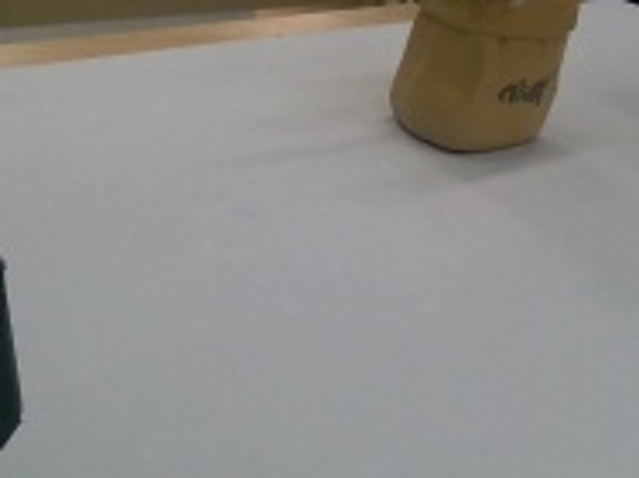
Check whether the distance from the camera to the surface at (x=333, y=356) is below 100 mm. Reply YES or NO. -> NO
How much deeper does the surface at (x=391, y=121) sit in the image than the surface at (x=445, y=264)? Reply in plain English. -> Estimated 116 mm.
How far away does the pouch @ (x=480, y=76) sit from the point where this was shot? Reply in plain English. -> It's about 354 mm away.
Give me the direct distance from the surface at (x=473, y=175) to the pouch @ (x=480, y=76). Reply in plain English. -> ~47 mm
